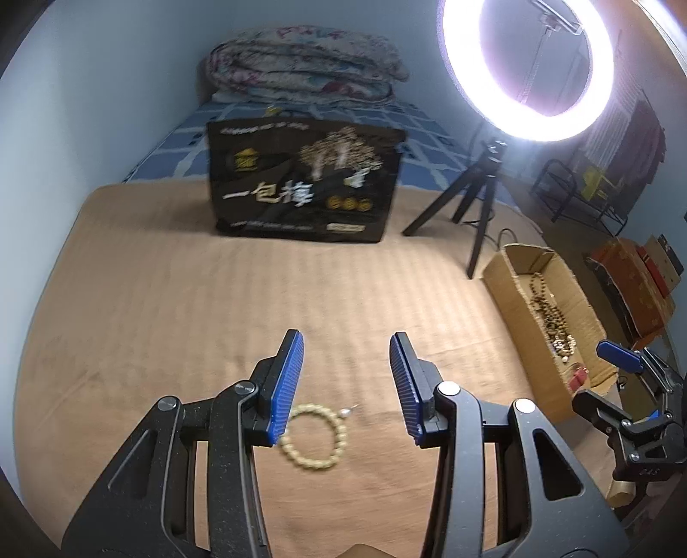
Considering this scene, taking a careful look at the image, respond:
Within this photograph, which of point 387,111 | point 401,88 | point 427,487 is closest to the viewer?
point 427,487

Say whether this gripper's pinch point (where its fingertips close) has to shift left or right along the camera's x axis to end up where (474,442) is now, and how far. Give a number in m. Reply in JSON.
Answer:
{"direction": "right", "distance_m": 0.034}

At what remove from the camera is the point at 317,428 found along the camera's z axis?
0.665ft

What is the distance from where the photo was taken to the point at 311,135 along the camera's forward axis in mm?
270

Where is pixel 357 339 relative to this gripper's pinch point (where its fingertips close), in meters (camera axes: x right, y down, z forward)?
(0.014, 0.037, 0.139)

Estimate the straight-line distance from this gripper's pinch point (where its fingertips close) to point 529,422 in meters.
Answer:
0.094

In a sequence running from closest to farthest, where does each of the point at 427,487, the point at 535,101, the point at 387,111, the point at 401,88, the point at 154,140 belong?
1. the point at 427,487
2. the point at 535,101
3. the point at 154,140
4. the point at 387,111
5. the point at 401,88

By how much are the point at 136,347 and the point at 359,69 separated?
39.80 inches

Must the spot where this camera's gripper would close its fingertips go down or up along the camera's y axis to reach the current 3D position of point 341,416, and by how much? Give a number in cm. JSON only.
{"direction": "down", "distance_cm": 9.6}

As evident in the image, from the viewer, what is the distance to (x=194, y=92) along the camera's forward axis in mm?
659

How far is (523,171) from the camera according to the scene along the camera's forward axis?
1.712 meters

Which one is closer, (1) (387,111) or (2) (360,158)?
(2) (360,158)

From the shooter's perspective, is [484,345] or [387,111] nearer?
[484,345]

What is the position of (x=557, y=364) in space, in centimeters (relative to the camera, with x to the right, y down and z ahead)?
(24.0, 10.5, 21.3)

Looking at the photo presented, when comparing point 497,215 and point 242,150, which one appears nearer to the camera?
point 242,150

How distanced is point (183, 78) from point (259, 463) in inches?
37.99

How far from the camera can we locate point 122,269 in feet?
0.833

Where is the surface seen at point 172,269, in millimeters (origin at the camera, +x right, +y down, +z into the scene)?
(-210, -2, 276)

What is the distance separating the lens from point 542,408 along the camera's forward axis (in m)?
0.226

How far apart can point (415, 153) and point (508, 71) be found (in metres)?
0.505

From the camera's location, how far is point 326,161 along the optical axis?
295mm

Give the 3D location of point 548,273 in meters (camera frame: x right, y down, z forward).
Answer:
(0.374, 0.004, 0.381)

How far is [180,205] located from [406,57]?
1475mm

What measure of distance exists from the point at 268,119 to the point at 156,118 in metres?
0.539

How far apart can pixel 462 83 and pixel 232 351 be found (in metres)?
0.366

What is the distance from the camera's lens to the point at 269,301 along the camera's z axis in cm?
28.0

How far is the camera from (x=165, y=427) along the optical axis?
0.053 metres
